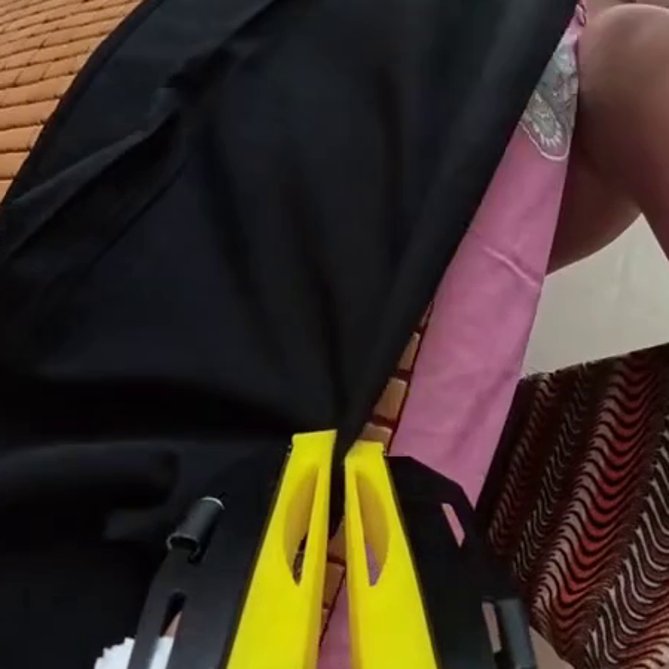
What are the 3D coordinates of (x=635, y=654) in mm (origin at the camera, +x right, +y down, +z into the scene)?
(249, 241, 213)

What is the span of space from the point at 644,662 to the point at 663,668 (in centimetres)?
2.9

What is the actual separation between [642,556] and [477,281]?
275mm

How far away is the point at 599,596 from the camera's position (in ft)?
0.939

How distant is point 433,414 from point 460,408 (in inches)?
0.70

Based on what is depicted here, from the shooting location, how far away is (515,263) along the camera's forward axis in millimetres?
255

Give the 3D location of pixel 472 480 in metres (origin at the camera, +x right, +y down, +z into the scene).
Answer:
(0.081, 0.082, 0.223)

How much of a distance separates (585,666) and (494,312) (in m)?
0.346

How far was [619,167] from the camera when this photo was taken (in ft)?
0.994

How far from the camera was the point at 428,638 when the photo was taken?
0.058 meters

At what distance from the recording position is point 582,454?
16.21 inches

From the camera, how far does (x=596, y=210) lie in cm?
37.7

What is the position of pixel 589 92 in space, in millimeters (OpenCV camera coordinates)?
(208, -218, 292)

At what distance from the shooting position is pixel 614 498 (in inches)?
12.85

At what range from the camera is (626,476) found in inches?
12.71

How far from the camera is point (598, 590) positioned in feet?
0.957

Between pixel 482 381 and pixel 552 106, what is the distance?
0.234m

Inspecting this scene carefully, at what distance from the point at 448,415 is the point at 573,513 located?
0.288 meters
